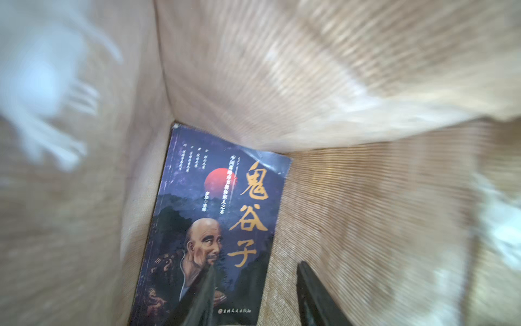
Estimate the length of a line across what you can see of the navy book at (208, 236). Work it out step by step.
Physical size ≈ 14.0 cm
Opposite edges: (151, 224), (270, 249)
Size in the image = √((270 - 151)² + (249 - 224)²) = 122 px
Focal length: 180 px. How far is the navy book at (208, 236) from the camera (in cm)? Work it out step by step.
Distance from the camera = focal length × physical size / size in the image = 180 × 14.0 / 122 = 20.7 cm
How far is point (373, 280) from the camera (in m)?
0.115
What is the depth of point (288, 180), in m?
0.223
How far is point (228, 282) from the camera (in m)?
0.215
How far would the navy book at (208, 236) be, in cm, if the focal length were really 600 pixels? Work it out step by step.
Distance from the camera = focal length × physical size / size in the image = 600 × 14.0 / 122 = 68.9 cm
